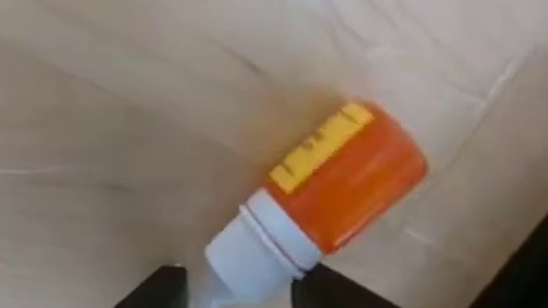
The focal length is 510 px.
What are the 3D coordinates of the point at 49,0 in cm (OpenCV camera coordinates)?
(-3.1, -2.1, 6.7)

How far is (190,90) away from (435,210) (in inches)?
2.20

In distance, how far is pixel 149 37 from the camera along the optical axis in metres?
0.07

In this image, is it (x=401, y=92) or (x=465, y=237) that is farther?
(x=465, y=237)

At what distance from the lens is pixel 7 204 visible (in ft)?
0.24

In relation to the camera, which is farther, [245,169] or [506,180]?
[506,180]

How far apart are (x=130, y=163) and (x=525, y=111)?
0.07m

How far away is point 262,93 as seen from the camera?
0.08m

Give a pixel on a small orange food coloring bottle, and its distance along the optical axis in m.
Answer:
(321, 204), 0.084 m

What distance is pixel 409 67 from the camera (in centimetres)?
8.9

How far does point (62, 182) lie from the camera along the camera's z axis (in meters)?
0.08

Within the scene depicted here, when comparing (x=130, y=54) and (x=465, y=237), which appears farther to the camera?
(x=465, y=237)

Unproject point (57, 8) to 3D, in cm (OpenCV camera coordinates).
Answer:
(-3.0, -2.0, 6.8)

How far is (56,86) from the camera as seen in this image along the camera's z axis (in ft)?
0.23

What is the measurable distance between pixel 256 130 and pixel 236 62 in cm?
1.2

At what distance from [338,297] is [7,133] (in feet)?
0.19

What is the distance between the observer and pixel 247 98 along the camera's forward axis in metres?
0.08

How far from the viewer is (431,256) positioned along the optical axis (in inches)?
4.34
